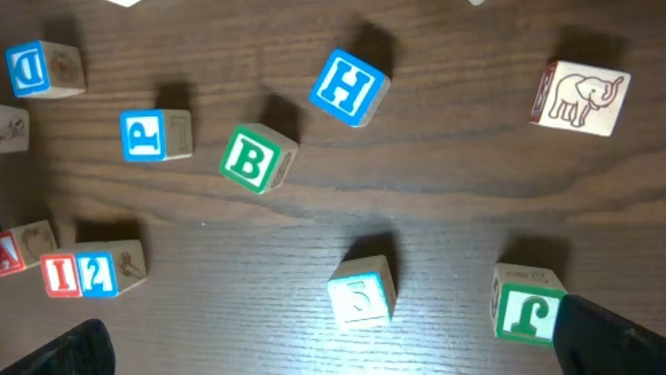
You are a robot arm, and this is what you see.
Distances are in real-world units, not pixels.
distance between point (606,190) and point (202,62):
9 inches
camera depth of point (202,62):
11 inches
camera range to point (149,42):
11 inches
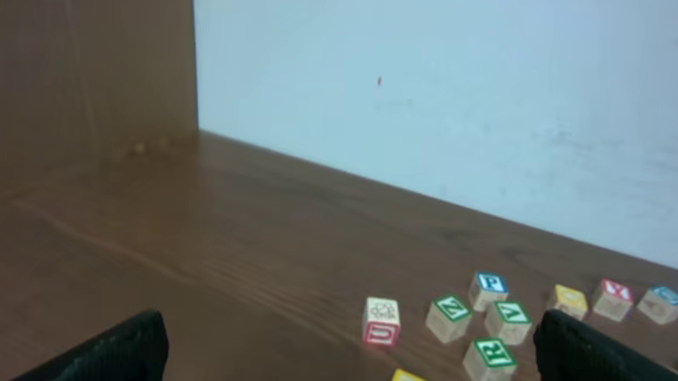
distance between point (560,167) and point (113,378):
24 inches
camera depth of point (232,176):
24 inches
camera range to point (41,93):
19 inches
